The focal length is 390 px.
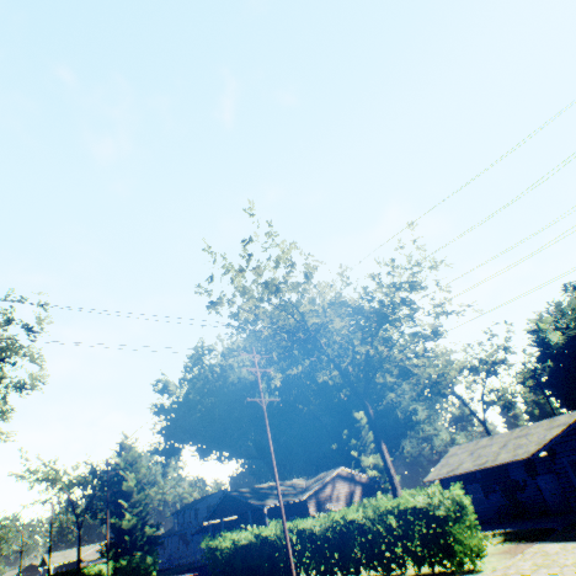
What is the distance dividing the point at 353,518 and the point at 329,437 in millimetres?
44412

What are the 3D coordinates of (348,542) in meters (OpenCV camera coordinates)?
(2.85, 11.98, 17.35)

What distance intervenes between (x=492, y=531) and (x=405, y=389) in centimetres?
4715

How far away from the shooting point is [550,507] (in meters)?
23.7

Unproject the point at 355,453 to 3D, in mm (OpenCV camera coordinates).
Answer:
(9915, 24832, 55988)

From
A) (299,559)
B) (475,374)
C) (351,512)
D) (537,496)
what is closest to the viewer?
(351,512)

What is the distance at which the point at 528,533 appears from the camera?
61.9 feet

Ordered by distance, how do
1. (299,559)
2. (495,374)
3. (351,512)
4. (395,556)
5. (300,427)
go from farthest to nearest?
(300,427)
(495,374)
(299,559)
(351,512)
(395,556)

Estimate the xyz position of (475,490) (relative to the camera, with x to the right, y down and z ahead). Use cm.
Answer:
(1573, 1717, 3144)

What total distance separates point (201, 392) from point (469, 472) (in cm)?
4836

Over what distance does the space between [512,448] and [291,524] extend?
55.6 ft

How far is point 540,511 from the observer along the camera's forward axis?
24.0m

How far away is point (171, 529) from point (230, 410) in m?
33.5

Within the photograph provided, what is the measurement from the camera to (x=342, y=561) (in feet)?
57.1

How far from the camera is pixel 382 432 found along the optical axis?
66530 millimetres

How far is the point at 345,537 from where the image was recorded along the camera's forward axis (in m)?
18.6

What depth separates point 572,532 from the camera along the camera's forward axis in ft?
55.0

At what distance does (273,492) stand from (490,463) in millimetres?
20005

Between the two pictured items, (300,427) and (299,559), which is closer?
(299,559)

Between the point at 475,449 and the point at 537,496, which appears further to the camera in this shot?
the point at 475,449

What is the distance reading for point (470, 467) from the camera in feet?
89.0

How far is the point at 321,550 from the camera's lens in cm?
1825

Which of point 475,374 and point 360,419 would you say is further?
point 360,419
